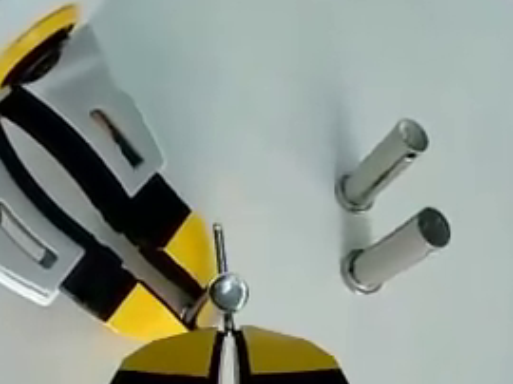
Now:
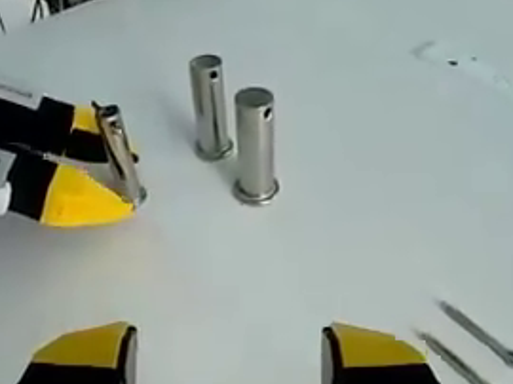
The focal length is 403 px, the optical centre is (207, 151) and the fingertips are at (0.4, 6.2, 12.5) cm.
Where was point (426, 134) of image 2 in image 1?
out of view
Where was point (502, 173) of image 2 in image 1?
out of view
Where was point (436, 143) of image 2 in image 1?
[512, 330]
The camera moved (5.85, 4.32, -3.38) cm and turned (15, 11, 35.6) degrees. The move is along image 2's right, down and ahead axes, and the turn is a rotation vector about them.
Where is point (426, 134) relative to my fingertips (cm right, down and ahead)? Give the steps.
In image 1: out of view, so can't triangulate
Estimated depth ≈ 26.0 cm
Right of the camera ≈ 15.8 cm
Down from the camera ≈ -1.3 cm
Offset = (right, down, depth) - fingertips = (15.8, -1.3, 26.0) - (0.4, 6.2, 12.5) = (15.4, -7.5, 13.5) cm
Would the fingertips close on that exact spot? no
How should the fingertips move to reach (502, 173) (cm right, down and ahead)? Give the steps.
In image 1: out of view, so can't triangulate
Estimated depth ≈ 21.9 cm
Right of the camera ≈ 20.0 cm
Down from the camera ≈ 1.5 cm
Offset = (right, down, depth) - fingertips = (20.0, 1.5, 21.9) - (0.4, 6.2, 12.5) = (19.6, -4.7, 9.4) cm
Would the fingertips close on that exact spot? no
